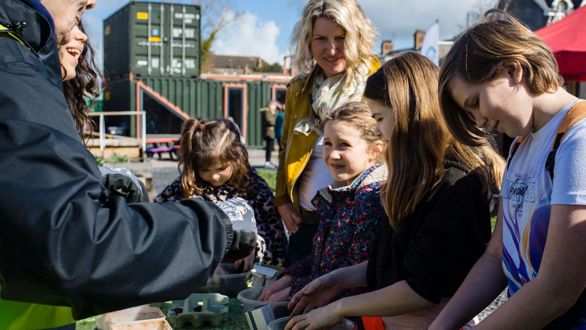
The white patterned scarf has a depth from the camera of 2.9m.
